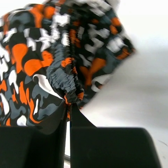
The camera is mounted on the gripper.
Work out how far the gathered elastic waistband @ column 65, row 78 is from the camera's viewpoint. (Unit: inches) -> 5.5 inches.
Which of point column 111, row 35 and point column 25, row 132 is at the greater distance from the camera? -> Point column 111, row 35.
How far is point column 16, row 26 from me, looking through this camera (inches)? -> 8.9 inches.
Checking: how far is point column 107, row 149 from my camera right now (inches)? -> 1.2 inches.
